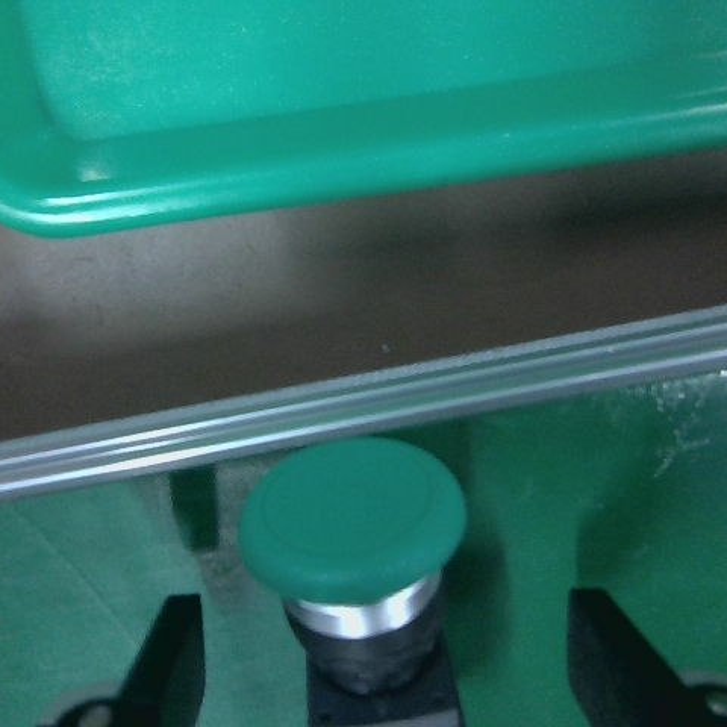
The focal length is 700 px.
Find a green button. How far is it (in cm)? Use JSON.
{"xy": [355, 518], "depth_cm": 13.2}
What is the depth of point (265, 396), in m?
0.160
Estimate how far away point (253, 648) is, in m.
0.161
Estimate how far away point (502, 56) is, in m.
0.182
